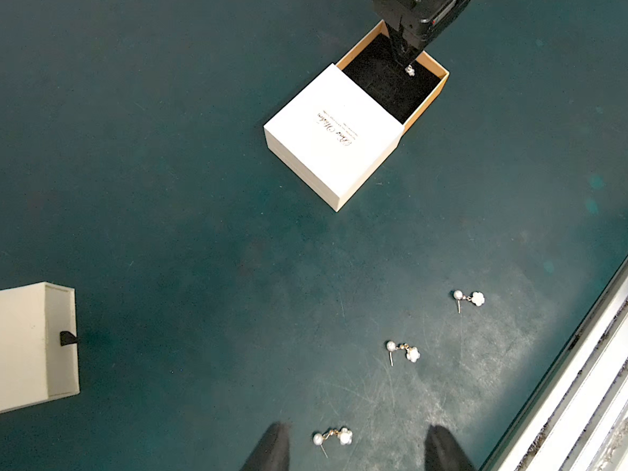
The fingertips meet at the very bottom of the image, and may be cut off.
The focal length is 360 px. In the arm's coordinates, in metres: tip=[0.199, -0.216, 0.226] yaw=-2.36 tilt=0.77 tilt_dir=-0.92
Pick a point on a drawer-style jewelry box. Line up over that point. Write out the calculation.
Drawer-style jewelry box: at (333, 133)
Going straight down, the gripper lands at: (325, 388)
Gap right in the image ≈ 0.001 m
Gap up in the image ≈ 0.202 m
Image right, in the arm's axes = (cos(yaw), sin(yaw)) = (cos(-2.36), sin(-2.36)) = (-0.710, -0.704)
Image up, in the arm's axes = (-sin(yaw), cos(yaw)) = (0.704, -0.710)
Move = gap right × image right + gap up × image up = 0.001 × (-0.710, -0.704) + 0.202 × (0.704, -0.710) = (0.141, -0.144) m
New position = tip + move = (0.199, -0.216) + (0.141, -0.144) = (0.340, -0.360) m
Distance to move = √(0.141² + (-0.144)²) = 0.202 m
Lined up already (within 0.02 m)? 0.202 ≥ 0.02, so no
